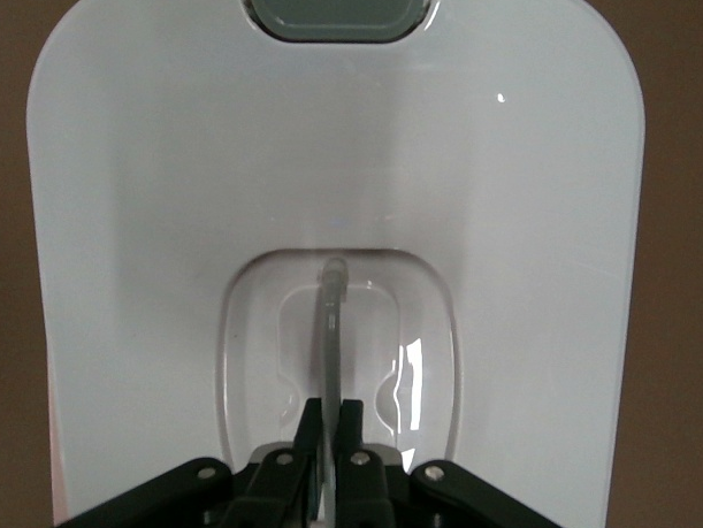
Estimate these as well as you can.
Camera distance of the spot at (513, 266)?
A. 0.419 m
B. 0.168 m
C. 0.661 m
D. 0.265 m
B
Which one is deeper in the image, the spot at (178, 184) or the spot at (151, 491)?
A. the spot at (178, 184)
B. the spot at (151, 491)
A
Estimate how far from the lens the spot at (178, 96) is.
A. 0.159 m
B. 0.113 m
A
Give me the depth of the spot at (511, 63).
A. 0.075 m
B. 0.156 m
B
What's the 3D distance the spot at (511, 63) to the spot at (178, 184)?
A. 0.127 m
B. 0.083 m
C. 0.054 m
A
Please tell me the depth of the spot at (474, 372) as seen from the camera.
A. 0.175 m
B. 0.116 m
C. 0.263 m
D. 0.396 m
A
